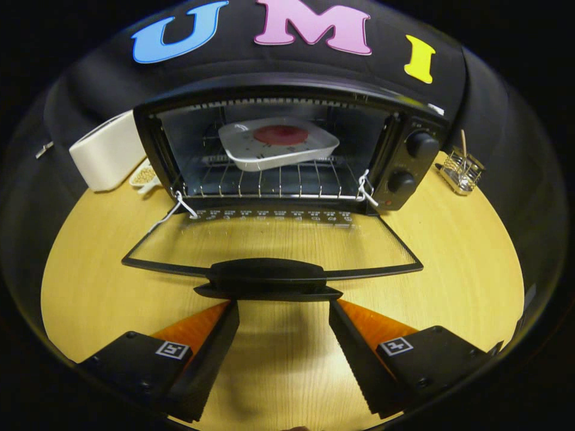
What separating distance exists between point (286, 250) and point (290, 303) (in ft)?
0.253

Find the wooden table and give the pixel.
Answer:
[465, 269]

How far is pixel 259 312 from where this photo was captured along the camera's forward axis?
182mm

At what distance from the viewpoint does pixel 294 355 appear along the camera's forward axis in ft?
0.483

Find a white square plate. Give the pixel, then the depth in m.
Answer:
[279,146], 0.228 m

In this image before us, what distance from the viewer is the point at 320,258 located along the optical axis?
0.767ft

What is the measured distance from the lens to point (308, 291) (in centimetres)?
15.0

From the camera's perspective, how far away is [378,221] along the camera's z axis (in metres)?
0.282

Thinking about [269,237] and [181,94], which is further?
[269,237]

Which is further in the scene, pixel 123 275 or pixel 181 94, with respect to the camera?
pixel 123 275

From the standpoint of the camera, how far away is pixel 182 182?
0.225 m

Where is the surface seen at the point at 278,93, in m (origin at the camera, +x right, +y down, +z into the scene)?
(-0.007, -0.119, 0.136)

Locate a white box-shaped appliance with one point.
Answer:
(106, 152)

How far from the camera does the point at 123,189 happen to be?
33.1 cm

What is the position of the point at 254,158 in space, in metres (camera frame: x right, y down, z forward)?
(-0.036, -0.073, 0.210)

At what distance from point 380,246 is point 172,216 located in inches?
12.32

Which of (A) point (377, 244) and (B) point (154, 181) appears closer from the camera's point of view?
(A) point (377, 244)

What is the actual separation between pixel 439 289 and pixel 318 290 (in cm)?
19.5

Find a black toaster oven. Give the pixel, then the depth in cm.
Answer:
(411, 161), 19.0 cm

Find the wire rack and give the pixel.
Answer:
[267,182]

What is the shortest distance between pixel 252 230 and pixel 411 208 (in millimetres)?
279

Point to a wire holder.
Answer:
[462,170]

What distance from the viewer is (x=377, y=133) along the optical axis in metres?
0.185
